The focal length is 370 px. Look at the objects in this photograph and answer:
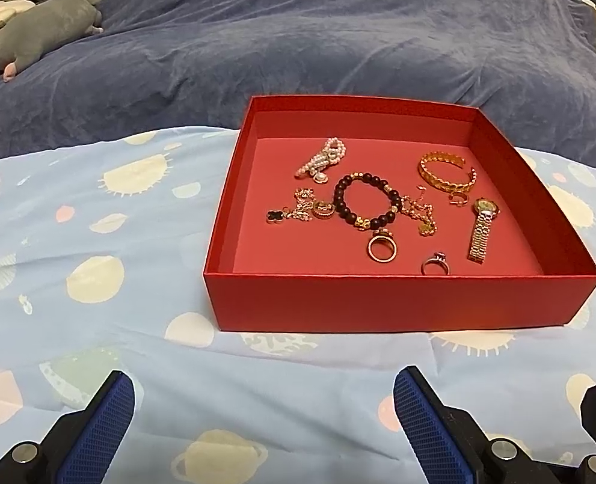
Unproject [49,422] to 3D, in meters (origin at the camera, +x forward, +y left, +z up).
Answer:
(0.152, 0.135, -0.096)

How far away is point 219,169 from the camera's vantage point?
1.110 feet

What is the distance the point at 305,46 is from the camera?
73.8 centimetres

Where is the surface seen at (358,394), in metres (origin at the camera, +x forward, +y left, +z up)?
(0.176, -0.031, -0.076)

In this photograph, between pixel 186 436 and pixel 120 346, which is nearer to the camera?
pixel 186 436

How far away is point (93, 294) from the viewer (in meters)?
0.226

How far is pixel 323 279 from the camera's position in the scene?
0.582 ft

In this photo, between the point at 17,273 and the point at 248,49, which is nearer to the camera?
the point at 17,273

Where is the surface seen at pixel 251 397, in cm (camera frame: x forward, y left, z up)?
(17.2, 2.2, -7.7)

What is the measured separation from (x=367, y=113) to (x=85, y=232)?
11.31 inches

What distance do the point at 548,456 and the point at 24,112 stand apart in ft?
3.734

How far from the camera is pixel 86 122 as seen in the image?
2.541ft

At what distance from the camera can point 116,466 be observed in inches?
5.62

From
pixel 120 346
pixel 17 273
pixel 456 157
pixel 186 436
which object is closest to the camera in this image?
pixel 186 436

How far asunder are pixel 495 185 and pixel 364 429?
0.268 m

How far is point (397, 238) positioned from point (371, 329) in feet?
0.295

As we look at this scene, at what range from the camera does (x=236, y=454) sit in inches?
6.13

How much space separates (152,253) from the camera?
0.840 feet

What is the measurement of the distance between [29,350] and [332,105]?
33.9 centimetres

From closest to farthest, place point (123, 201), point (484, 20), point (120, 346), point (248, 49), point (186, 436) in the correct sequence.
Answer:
point (186, 436), point (120, 346), point (123, 201), point (248, 49), point (484, 20)

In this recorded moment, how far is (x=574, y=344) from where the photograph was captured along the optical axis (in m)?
0.201

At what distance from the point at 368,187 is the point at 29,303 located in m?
0.287

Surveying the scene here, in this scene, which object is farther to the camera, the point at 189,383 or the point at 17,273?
the point at 17,273
